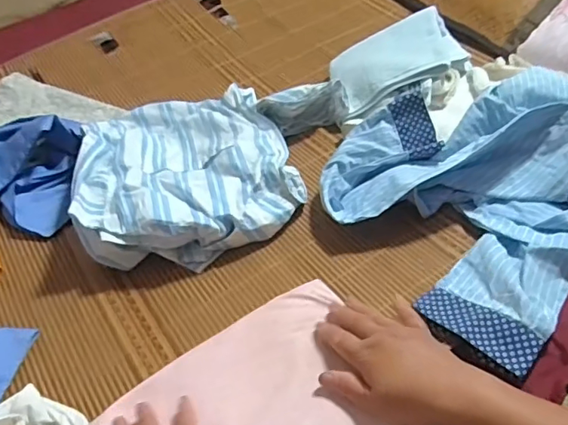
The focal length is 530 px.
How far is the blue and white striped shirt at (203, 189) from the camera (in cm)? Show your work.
Endpoints: (70, 191), (307, 191)
Real span ≈ 32.3 cm
Span in the image = 307 - 70 = 237 px
Depth = focal length * real span / span in the image = 530 * 32.3 / 237 = 72.2 cm
